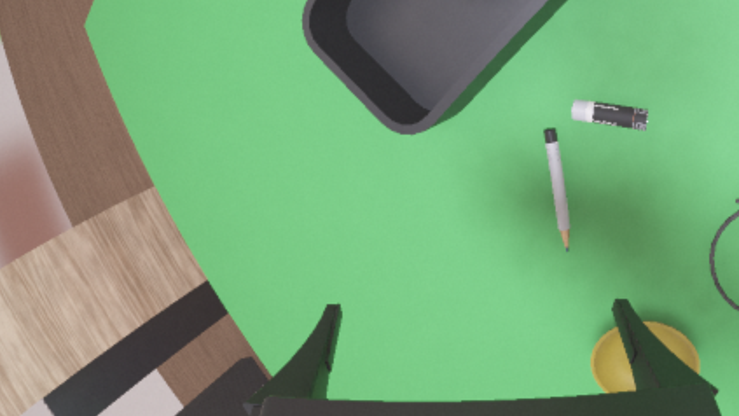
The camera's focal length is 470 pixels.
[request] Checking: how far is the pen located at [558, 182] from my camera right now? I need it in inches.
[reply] approx. 12.2 in
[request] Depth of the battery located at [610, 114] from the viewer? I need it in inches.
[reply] approx. 10.4 in
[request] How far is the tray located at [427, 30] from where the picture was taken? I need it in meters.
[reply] approx. 0.329 m
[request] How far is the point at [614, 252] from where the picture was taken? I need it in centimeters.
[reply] approx. 31.0 cm
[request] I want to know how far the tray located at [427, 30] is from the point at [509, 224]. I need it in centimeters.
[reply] approx. 16.2 cm
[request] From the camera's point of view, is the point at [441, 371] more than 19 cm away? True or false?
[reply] true
